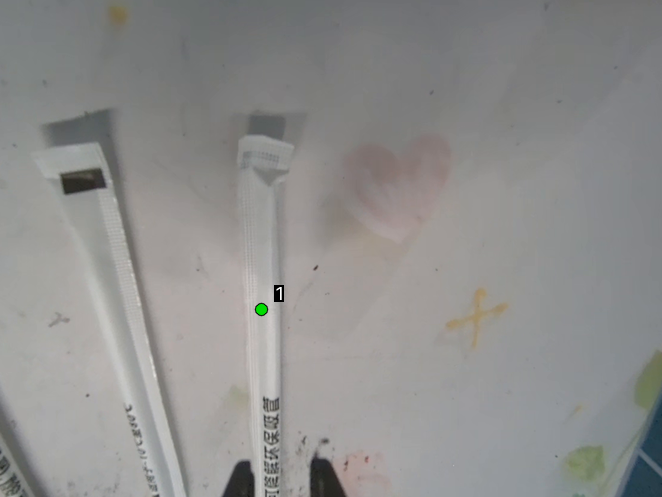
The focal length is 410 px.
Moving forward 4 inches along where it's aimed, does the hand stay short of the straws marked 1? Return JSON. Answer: {"estimate": false}
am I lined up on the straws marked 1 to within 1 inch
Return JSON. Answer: {"estimate": true}
